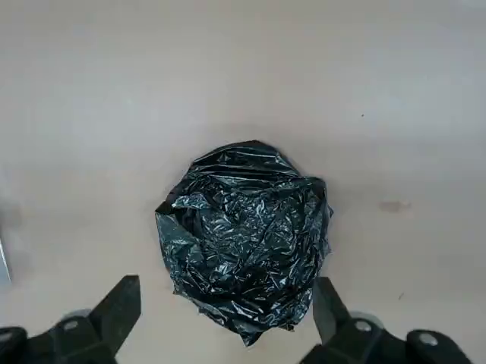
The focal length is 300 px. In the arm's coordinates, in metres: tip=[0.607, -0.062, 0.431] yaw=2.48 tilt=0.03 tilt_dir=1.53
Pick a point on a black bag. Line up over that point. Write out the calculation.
Black bag: at (244, 221)
Where the gripper would land: (239, 181)
Error right in the picture ≈ 0.008 m
Error up in the picture ≈ -0.084 m
Picture right, in the arm's axes = (cos(yaw), sin(yaw)) = (cos(2.48), sin(2.48)) = (-0.789, 0.614)
Picture up, in the arm's axes = (-sin(yaw), cos(yaw)) = (-0.614, -0.789)
Move = error right × picture right + error up × picture up = 0.008 × (-0.789, 0.614) + (-0.084) × (-0.614, -0.789) = (0.045, 0.071) m
Target = tip + move = (0.607, -0.062) + (0.045, 0.071) = (0.652, 0.009) m
Distance to move = √(0.045² + 0.071²) = 0.084 m
Lined up before moving (within 0.02 m)? 0.084 ≥ 0.02, so no
